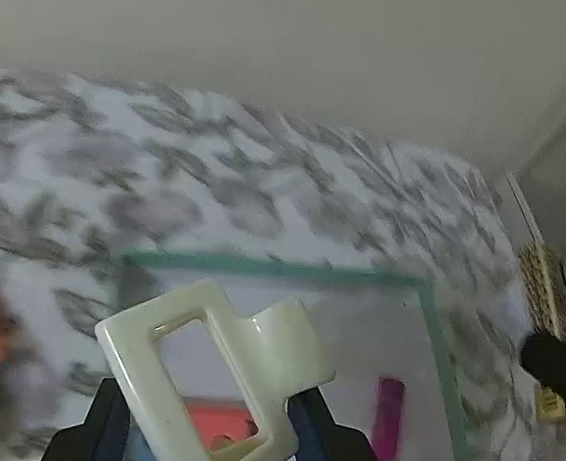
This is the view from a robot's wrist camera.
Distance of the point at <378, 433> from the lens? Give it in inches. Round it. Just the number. 11
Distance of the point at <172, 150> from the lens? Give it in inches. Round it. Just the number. 14
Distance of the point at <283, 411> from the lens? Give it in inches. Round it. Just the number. 4
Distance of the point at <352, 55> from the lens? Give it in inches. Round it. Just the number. 17
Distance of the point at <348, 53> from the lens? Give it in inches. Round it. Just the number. 17
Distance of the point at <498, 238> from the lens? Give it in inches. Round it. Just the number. 19
